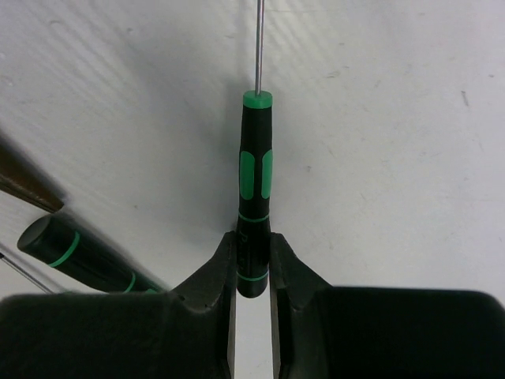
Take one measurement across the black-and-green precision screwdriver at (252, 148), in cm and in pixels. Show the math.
Real size: about 1.2 cm
Endpoints: (240, 148), (271, 149)
Apparent size = sqrt((271 - 240)^2 + (149 - 148)^2) = 31 px
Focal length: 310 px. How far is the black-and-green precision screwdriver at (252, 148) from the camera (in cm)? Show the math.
Depth = focal length * real size / apparent size = 310 * 1.2 / 31 = 12.0 cm
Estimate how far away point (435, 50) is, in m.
0.12
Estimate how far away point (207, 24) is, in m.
0.10
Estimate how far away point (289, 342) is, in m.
0.05
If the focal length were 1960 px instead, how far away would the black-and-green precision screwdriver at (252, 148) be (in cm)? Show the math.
Depth = focal length * real size / apparent size = 1960 * 1.2 / 31 = 75.9 cm
